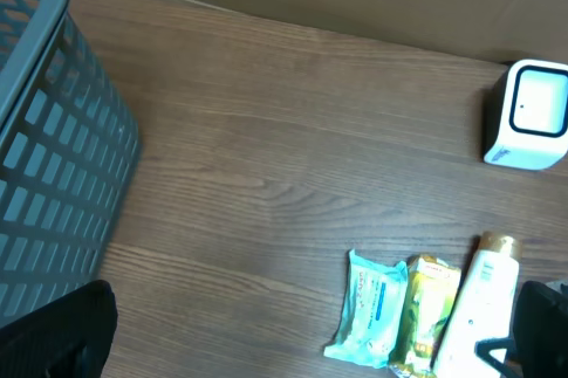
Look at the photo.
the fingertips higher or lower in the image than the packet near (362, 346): Higher.
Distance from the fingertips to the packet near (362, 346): 0.38 meters.
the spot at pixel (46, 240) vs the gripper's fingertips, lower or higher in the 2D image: Higher.
